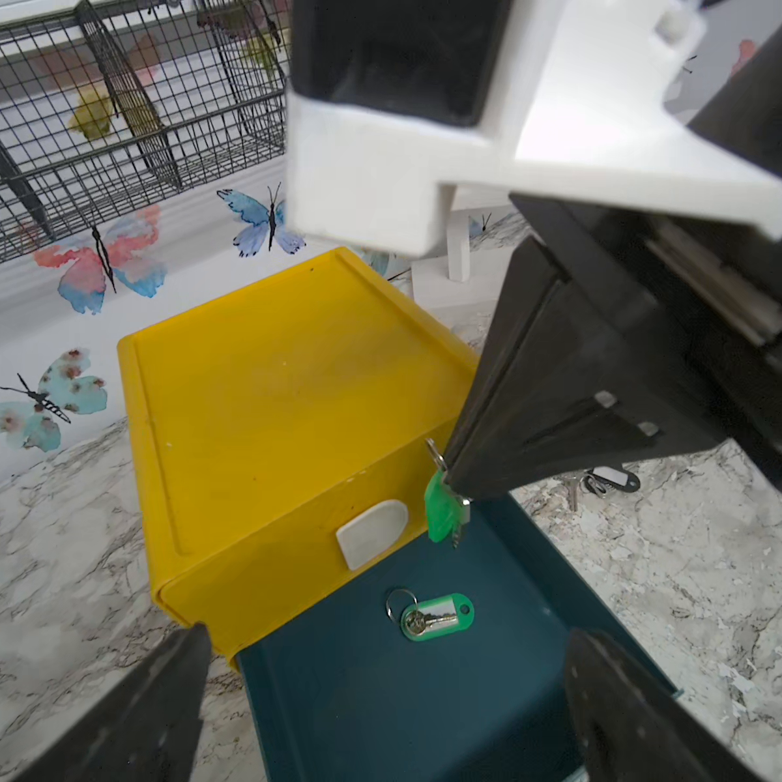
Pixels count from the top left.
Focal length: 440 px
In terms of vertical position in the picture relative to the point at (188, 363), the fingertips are further down.
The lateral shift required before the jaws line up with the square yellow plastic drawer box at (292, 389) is 5 cm left.
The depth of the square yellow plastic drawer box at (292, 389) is 24 cm.
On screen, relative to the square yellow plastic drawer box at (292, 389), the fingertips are lower.
